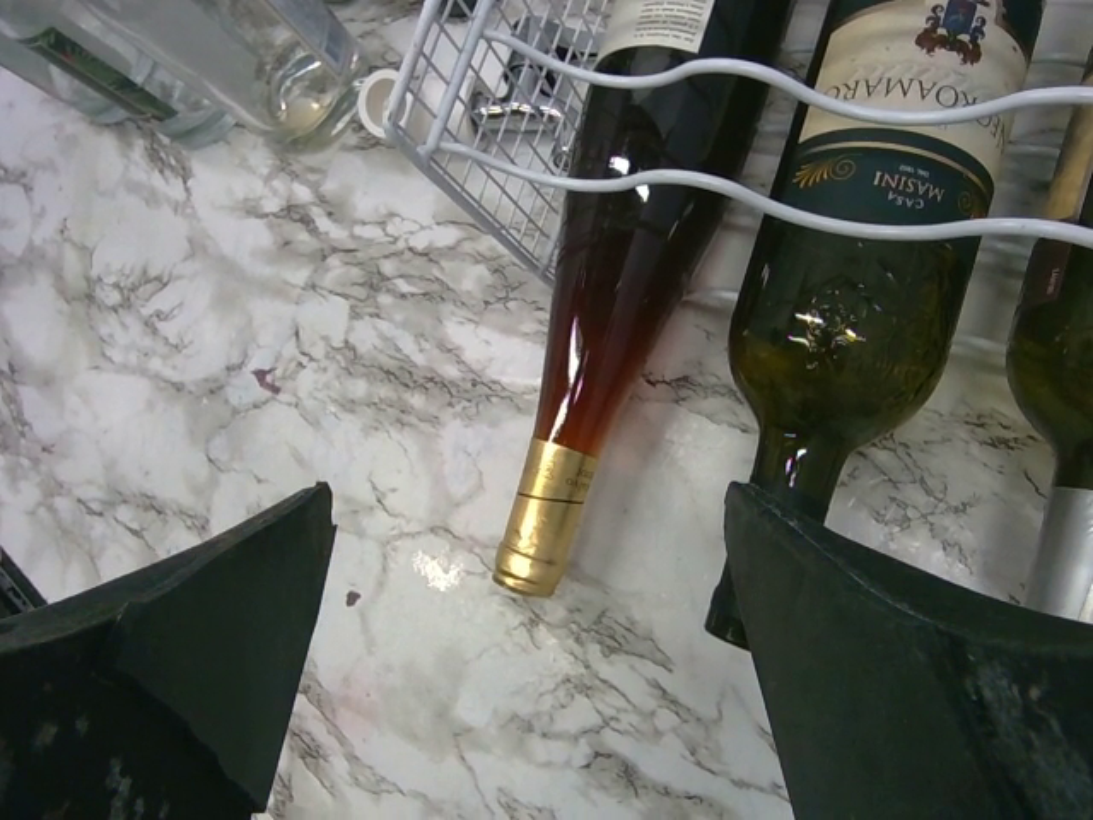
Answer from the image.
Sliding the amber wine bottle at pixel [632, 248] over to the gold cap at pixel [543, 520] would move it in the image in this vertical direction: down.
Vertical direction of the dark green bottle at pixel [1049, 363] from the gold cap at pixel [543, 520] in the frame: up
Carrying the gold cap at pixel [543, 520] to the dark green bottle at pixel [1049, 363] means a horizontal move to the right in the frame.
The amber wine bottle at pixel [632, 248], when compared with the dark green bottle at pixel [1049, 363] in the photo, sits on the left.
